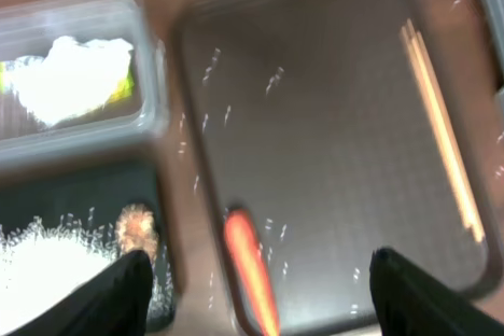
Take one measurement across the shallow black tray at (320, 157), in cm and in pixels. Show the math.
Real span ~ 29.8 cm
Edges: (202, 183), (457, 118)
Span in pixels = sqrt((457 - 202)**2 + (183 - 118)**2) = 263 px
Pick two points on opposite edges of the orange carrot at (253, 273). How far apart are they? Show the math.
Real span ~ 2.7 cm
Edges: (241, 277), (266, 270)
Span in pixels = sqrt((266 - 241)**2 + (277 - 270)**2) = 26 px
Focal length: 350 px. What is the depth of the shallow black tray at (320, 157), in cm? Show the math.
Depth = focal length * real span / span in pixels = 350 * 29.8 / 263 = 39.7 cm
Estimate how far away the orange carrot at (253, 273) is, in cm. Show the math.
Depth = focal length * real span / span in pixels = 350 * 2.7 / 26 = 36.3 cm
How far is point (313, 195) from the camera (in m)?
0.391
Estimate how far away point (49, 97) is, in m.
0.394
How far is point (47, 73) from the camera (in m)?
0.387
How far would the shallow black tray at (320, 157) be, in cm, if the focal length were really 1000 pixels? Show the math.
Depth = focal length * real span / span in pixels = 1000 * 29.8 / 263 = 113.3 cm
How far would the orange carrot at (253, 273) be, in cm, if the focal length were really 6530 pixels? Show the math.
Depth = focal length * real span / span in pixels = 6530 * 2.7 / 26 = 678.1 cm
